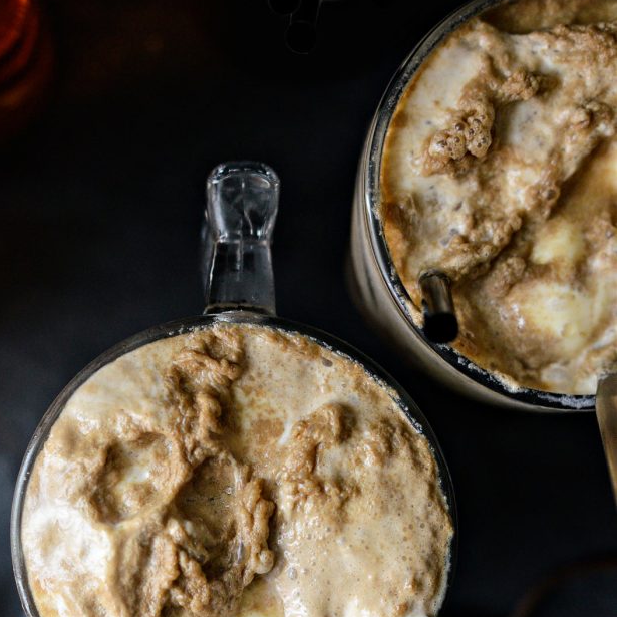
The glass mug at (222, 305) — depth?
Maybe 29.2 centimetres.

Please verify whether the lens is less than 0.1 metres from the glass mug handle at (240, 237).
nope

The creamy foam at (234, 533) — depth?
27.8 centimetres or so.

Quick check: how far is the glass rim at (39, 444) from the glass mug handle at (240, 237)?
roughly 6.1 centimetres

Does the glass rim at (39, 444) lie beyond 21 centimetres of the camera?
yep

